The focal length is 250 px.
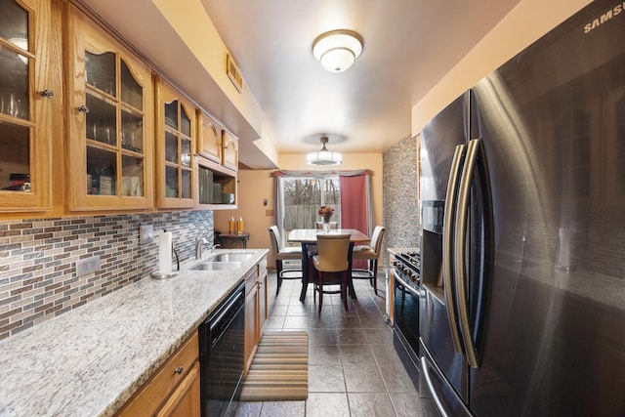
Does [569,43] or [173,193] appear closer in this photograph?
[569,43]

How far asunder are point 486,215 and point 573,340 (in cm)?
33

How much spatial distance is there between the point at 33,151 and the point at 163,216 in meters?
1.22

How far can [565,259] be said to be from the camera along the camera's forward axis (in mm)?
536

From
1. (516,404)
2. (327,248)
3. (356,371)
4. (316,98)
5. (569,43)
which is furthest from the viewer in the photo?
(327,248)

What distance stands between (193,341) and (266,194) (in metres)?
4.45

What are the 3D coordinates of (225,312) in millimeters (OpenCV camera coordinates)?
(-469, 560, 1364)

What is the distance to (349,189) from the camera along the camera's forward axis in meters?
5.31

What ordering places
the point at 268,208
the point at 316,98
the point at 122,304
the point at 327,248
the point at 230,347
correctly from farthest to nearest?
the point at 268,208 > the point at 327,248 > the point at 316,98 > the point at 230,347 > the point at 122,304

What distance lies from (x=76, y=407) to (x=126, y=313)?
57 centimetres

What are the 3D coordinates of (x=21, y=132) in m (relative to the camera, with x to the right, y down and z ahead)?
(-0.86, -0.23, 0.75)

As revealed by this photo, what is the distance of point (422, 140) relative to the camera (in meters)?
1.27

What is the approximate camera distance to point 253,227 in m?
5.40

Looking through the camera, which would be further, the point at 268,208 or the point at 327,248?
the point at 268,208

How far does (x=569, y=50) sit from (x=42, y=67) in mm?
1407

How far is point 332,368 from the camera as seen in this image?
83.6 inches

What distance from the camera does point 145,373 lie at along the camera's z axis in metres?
0.74

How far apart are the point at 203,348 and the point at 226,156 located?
171 centimetres

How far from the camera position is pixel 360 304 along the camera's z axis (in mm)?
3443

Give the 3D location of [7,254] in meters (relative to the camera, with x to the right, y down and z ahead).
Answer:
(-1.10, 0.17, 0.92)

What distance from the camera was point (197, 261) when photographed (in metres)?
2.16

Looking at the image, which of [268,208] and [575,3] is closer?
[575,3]

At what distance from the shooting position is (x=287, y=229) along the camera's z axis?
556 cm
